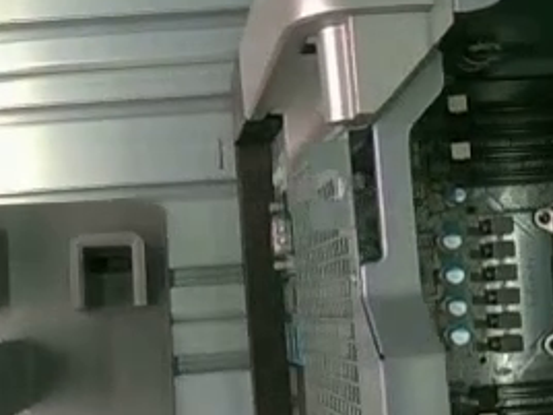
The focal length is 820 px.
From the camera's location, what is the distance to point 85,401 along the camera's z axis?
35.3 centimetres

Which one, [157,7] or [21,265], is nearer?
[21,265]

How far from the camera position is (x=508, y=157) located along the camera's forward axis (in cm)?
38.0

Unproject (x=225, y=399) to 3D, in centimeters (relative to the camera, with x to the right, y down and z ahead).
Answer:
(-2.3, 8.8, 36.7)

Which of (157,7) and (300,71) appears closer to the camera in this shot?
(300,71)

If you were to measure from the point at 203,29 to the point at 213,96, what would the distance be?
0.032 meters

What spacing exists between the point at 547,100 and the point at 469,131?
4.2 centimetres

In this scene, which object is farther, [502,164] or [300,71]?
[502,164]

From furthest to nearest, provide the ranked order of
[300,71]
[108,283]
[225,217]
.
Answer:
[225,217] > [108,283] > [300,71]

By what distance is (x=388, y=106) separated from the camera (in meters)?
0.233

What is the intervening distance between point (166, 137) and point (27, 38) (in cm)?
7.9

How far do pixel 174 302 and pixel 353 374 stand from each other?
0.150m

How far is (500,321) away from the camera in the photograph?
36.9 cm

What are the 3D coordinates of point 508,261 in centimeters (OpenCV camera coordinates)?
(10.2, 2.5, 37.5)

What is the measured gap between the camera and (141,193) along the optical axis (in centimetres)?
37.5

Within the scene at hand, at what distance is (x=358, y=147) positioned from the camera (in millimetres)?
232

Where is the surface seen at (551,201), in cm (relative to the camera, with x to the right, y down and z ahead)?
(12.1, -0.2, 38.2)

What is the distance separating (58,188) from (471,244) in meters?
0.187

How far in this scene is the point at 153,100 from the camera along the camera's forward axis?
1.251 ft

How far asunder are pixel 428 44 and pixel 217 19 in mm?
185

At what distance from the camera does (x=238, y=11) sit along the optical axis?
15.47 inches

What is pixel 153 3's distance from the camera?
0.386 m

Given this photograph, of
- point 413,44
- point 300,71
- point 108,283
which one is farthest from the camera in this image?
point 108,283
